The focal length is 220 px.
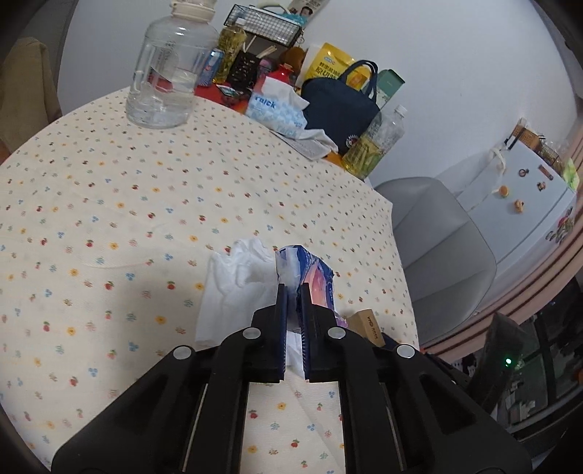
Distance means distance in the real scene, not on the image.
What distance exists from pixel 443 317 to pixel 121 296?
62.7cm

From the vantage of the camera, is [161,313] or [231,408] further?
[161,313]

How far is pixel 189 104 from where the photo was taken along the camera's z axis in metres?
0.30

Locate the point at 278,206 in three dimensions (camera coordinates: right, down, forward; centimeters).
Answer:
(-1.8, -3.7, 30.6)

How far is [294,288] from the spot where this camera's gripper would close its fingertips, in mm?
14

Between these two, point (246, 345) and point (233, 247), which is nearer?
point (246, 345)

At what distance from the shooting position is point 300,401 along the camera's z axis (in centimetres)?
15.4

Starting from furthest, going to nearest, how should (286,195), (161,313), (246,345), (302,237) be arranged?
(286,195)
(302,237)
(161,313)
(246,345)

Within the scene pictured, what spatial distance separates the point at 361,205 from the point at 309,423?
1.322ft

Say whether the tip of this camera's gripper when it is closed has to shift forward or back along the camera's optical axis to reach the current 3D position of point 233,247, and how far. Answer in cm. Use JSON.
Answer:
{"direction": "forward", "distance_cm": 8.7}

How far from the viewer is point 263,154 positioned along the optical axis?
1.248ft

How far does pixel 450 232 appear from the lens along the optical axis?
54.3 cm

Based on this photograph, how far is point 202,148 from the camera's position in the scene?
29.9 cm

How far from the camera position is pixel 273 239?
26.0 cm

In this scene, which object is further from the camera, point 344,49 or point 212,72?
point 344,49

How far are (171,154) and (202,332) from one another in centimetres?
23.3

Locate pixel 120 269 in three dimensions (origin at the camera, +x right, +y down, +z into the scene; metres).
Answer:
(-0.142, 0.030, 0.145)

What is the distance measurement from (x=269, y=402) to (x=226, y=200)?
22.0 cm

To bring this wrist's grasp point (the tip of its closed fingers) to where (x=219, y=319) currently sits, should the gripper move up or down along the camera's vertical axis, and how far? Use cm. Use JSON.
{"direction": "down", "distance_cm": 3.7}

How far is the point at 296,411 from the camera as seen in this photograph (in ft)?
0.48

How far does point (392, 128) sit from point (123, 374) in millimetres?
631

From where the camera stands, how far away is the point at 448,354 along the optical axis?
1.05 m

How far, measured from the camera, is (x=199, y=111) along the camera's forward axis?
37.4 centimetres

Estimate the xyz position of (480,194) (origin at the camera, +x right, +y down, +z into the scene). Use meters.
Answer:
(0.962, -0.202, 0.826)

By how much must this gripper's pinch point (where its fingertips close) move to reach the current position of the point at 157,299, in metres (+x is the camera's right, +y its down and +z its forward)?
(-0.107, 0.018, 0.021)

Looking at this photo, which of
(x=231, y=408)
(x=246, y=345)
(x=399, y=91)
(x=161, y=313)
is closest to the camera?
(x=231, y=408)

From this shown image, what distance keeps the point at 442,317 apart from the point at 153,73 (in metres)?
0.77
